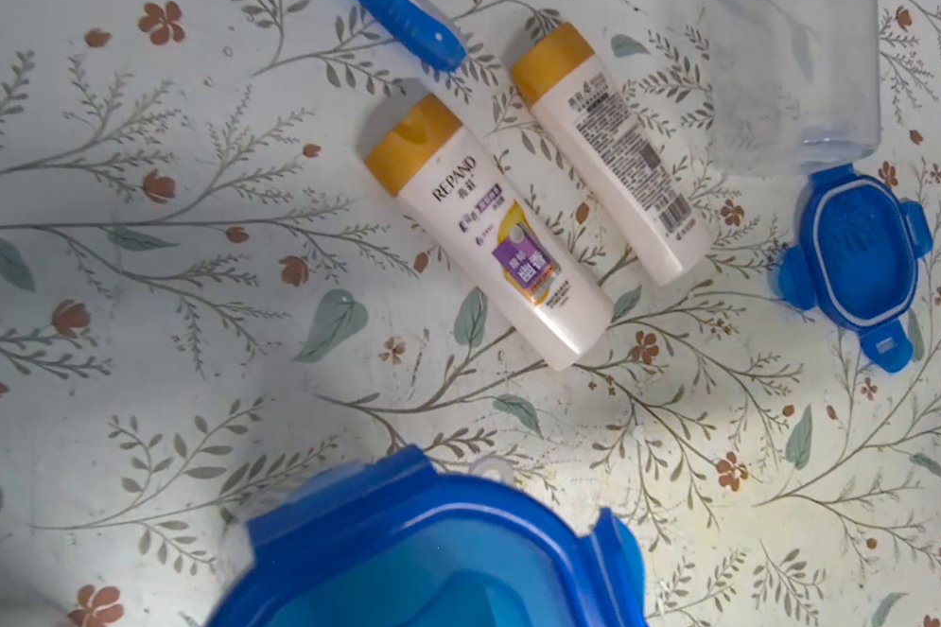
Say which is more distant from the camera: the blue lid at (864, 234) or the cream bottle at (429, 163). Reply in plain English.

In terms of distance to the camera, between the blue lid at (864, 234) and the cream bottle at (429, 163) the larger belongs to the blue lid.

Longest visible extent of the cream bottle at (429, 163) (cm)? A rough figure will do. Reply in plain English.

Taking its longest dimension, the cream bottle at (429, 163) measures about 12 cm.

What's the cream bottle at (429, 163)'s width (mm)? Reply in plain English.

The cream bottle at (429, 163) measures 38 mm across.

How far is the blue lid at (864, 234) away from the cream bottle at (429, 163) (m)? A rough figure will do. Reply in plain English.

As the crow flies, the blue lid at (864, 234) to the cream bottle at (429, 163) is 0.27 m.

